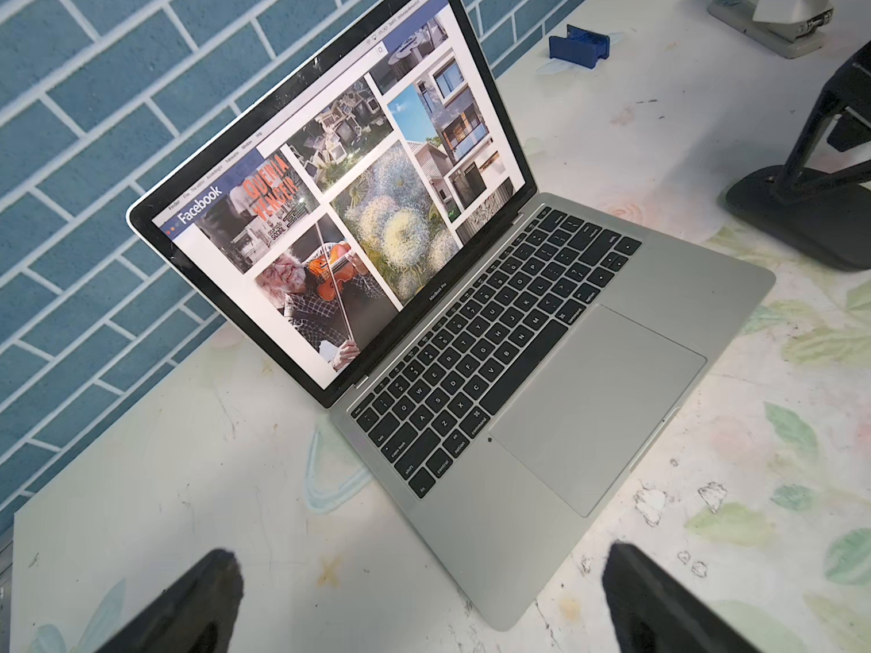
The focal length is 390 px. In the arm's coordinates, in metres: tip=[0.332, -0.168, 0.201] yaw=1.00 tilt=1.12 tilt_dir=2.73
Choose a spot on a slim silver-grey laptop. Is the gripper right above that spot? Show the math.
Slim silver-grey laptop: pixel (501, 331)
Spot straight below the gripper: (521, 598)
Offset right in the image: about 0.011 m (measured parallel to the ground, though from here the point appears left of the landing spot)
Offset up in the image: about 0.183 m
Image right, in the arm's axes = (cos(yaw), sin(yaw)) = (cos(1.00), sin(1.00)) = (0.540, 0.841)
Image up, in the arm's axes = (-sin(yaw), cos(yaw)) = (-0.841, 0.540)
Move = offset right * image right + offset up * image up = 0.011 * (0.540, 0.841) + 0.183 * (-0.841, 0.540) = (-0.148, 0.108) m
New position = tip + move = (0.332, -0.168) + (-0.148, 0.108) = (0.184, -0.060) m
Distance to move = sqrt((-0.148)^2 + 0.108^2) = 0.183 m
Lined up (within 0.02 m)? 0.183 >= 0.02, so no
